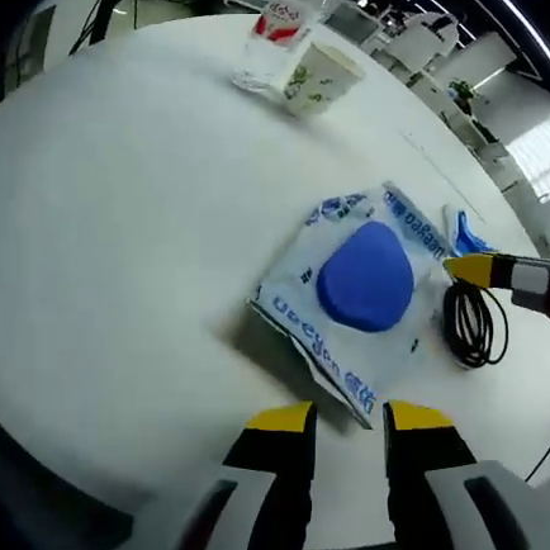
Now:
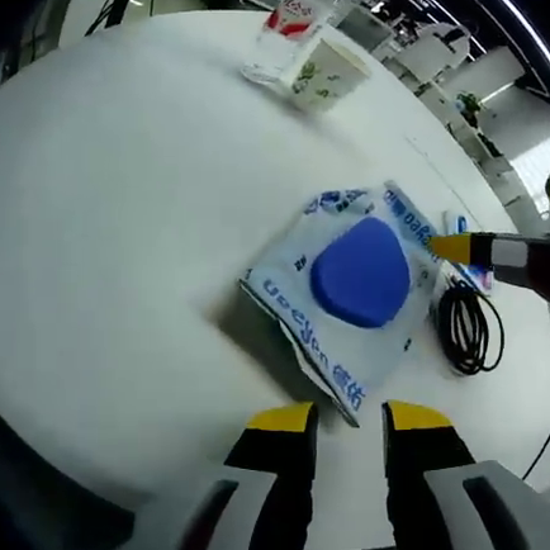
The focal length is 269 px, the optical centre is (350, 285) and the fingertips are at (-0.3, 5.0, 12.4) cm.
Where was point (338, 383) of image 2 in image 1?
[351, 389]
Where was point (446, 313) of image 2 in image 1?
[450, 309]
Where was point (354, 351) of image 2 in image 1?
[363, 357]
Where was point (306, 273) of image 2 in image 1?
[312, 284]
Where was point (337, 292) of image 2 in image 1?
[343, 299]
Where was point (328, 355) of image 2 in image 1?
[339, 364]
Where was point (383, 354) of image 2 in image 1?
[391, 357]
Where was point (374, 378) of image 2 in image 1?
[383, 381]
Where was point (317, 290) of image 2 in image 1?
[324, 300]
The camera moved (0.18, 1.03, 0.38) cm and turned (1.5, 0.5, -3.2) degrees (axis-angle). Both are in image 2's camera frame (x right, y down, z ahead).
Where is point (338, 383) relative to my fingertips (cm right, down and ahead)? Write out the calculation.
Match in image 1: (351, 389)
Lens distortion: too large to triangulate
Depth ~ 14.2 cm
Right of the camera ~ -0.6 cm
Down from the camera ~ 5.4 cm
Offset = (right, down, depth) - fingertips = (-0.6, 5.4, 14.2) - (-0.3, 5.0, 12.4) = (-0.3, 0.4, 1.8) cm
Between the fingers? no
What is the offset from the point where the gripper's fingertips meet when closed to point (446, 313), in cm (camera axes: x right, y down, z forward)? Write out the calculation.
Match in image 1: (450, 309)
Lens distortion: small
Without the rotation = (450, 309) rotated by (-1.5, -0.5, 3.2) degrees = (446, 322)
Parallax in y = 322 - 313 = 9 px, too small to triangulate
Depth ~ 26.5 cm
Right of the camera ~ 10.0 cm
Down from the camera ~ 2.9 cm
Offset = (right, down, depth) - fingertips = (10.0, 2.9, 26.5) - (-0.3, 5.0, 12.4) = (10.3, -2.1, 14.1) cm
Between the fingers? no
